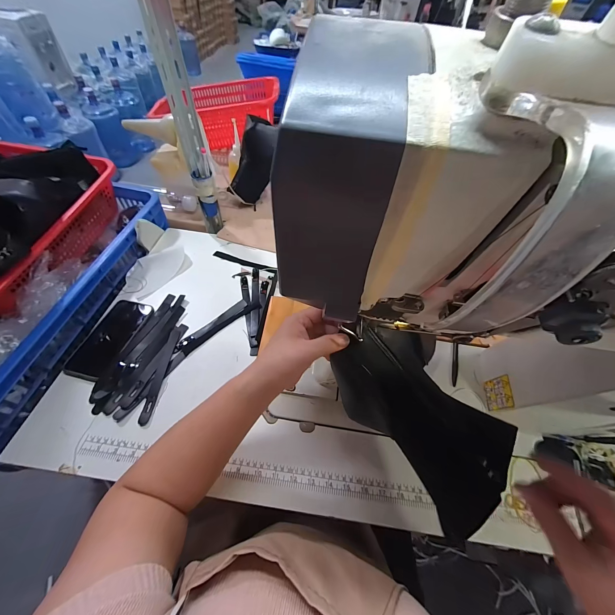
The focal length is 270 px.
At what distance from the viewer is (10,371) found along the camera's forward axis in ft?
1.27

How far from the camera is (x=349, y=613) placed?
214mm

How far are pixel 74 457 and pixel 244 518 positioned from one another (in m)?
0.27

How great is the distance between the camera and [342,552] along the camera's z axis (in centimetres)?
28.5

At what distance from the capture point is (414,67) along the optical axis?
3.98 inches

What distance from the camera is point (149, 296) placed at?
0.55 m

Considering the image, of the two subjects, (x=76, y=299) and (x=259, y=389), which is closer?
(x=259, y=389)

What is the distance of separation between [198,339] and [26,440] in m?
0.27

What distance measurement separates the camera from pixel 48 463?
364mm

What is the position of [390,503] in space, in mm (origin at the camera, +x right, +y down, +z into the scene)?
(115, 273, 373)

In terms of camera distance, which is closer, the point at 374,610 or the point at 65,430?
the point at 374,610

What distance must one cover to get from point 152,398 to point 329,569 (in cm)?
33.8

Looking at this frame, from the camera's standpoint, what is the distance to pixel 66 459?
0.37 m

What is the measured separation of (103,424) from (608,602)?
55.7cm

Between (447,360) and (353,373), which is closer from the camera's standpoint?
(353,373)

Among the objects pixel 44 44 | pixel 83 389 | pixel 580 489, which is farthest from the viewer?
pixel 44 44

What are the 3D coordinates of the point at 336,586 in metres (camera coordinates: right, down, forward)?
(0.026, 0.243, 0.233)

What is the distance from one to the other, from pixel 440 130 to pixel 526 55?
2.6 cm

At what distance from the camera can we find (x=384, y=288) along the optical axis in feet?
0.53

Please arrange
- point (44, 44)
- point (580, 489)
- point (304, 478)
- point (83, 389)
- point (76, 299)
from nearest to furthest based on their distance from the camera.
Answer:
point (580, 489) → point (304, 478) → point (83, 389) → point (76, 299) → point (44, 44)

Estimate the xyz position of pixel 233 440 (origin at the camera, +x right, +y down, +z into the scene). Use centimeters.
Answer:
(-8.5, 15.2, 30.7)

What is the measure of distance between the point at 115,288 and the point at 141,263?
0.240ft

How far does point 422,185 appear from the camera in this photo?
10.4 centimetres
